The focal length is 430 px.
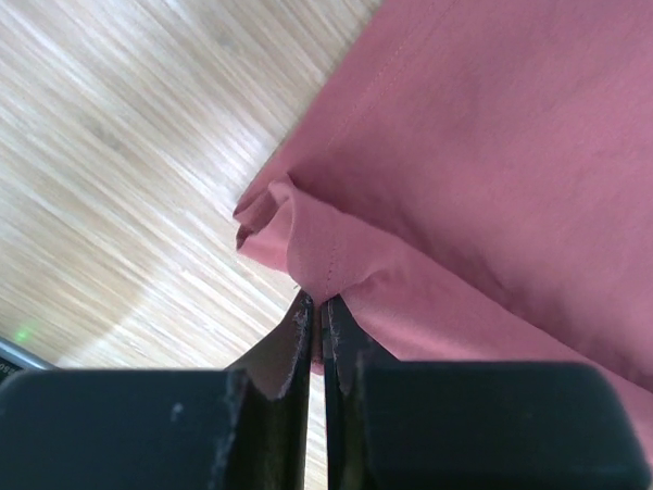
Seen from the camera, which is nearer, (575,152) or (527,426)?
(527,426)

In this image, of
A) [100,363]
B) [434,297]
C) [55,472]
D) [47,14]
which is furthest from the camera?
[100,363]

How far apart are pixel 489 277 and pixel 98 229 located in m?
0.202

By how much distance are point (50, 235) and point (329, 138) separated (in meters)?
0.150

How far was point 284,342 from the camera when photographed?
0.095 meters

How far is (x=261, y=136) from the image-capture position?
0.188 meters

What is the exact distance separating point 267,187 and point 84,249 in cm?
10.5

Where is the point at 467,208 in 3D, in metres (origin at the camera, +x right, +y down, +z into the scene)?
(0.068, -0.018, 0.204)

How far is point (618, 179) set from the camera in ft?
0.645

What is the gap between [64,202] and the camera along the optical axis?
0.205 meters

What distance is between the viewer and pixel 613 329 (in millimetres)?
244

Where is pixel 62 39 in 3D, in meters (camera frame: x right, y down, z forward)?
(-0.104, -0.081, 0.167)

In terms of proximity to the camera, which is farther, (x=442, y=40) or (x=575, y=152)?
(x=575, y=152)

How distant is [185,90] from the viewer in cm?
17.7

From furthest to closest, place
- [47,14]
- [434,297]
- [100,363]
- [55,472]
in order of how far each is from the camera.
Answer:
[100,363] → [434,297] → [47,14] → [55,472]

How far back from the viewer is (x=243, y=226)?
8.12 inches

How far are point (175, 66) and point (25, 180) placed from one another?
9.4 centimetres

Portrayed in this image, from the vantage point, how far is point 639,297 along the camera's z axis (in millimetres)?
233

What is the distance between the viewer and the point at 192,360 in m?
0.264

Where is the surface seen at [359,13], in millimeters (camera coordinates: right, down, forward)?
(12, -88, 162)

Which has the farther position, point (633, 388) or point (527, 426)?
point (633, 388)

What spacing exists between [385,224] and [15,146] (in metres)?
0.172

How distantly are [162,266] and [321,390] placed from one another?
128 millimetres
